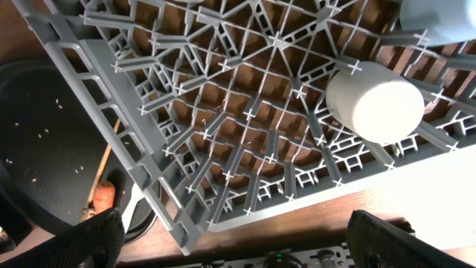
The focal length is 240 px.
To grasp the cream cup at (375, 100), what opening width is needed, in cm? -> 6
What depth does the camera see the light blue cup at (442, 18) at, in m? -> 0.20
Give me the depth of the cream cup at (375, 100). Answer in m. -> 0.20
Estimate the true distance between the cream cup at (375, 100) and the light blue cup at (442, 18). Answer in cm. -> 8
